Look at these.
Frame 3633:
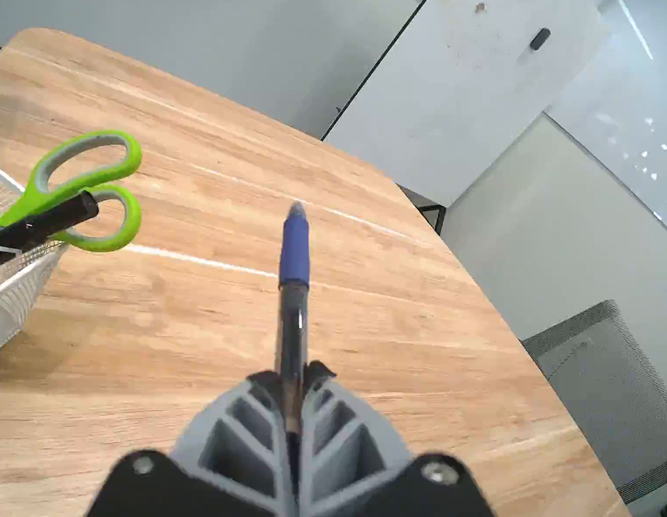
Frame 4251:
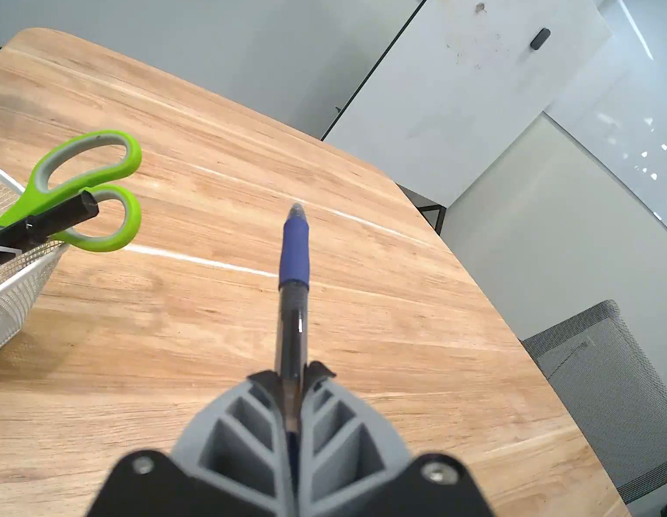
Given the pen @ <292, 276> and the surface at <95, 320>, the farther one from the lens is the surface at <95, 320>.
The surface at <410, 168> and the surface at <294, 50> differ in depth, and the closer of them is the surface at <294, 50>.
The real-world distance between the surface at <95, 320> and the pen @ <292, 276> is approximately 25.1 cm.
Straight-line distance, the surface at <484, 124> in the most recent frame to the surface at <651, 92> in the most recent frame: 102.7 cm.
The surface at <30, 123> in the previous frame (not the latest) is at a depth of 44.0 cm.
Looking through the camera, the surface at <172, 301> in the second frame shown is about 40.2 cm away.
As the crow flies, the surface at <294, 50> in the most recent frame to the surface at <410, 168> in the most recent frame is 99.7 cm.
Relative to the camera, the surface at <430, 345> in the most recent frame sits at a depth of 66.9 cm.
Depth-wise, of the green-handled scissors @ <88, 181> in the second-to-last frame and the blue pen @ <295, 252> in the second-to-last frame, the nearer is the blue pen.
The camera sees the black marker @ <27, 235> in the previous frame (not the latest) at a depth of 20.6 cm.
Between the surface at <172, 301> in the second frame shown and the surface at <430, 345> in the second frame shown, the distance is 42.1 cm.
